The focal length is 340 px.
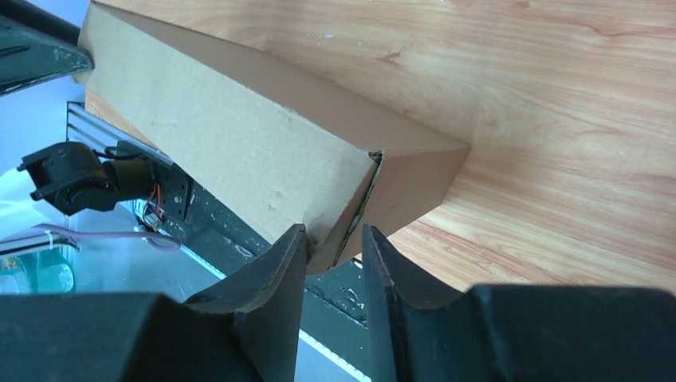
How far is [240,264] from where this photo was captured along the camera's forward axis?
0.455 metres

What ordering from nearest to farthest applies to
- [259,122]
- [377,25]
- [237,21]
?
[259,122] → [377,25] → [237,21]

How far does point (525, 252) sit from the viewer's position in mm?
279

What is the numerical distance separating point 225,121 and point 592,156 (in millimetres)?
255

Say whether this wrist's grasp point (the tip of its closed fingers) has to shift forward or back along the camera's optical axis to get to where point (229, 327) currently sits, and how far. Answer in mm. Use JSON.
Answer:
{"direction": "back", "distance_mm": 101}

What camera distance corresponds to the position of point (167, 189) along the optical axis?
0.524 meters

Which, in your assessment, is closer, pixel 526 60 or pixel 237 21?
pixel 526 60

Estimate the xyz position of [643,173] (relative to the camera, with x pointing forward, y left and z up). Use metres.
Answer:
(0.233, -0.213, 0.010)

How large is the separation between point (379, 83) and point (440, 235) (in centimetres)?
15.4

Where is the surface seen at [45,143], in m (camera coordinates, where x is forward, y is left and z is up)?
(0.677, 0.578, 0.091)

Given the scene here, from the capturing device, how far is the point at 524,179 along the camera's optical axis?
0.273 metres

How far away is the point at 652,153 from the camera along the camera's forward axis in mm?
230

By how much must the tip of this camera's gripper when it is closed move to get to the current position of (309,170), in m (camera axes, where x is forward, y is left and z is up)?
(0.002, 0.005, 0.026)

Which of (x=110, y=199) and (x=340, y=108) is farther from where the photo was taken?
(x=110, y=199)

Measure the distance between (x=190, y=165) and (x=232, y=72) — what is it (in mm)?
58

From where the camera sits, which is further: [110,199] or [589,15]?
[110,199]

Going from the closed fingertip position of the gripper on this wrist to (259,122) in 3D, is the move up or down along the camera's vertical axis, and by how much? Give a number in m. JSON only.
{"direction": "up", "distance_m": 0.050}

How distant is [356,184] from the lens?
0.140m

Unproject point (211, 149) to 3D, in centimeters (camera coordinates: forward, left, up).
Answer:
(18.5, 6.7, 2.2)

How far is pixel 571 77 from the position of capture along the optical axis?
0.248 meters

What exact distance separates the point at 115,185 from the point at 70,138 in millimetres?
335

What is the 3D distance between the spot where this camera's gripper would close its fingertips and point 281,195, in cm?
2.6

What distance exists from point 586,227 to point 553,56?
0.427 feet

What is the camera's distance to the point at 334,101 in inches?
9.22

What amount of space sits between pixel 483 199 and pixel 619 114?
0.109 metres

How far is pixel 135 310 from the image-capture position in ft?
0.109

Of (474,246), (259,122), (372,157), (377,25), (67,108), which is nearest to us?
(372,157)
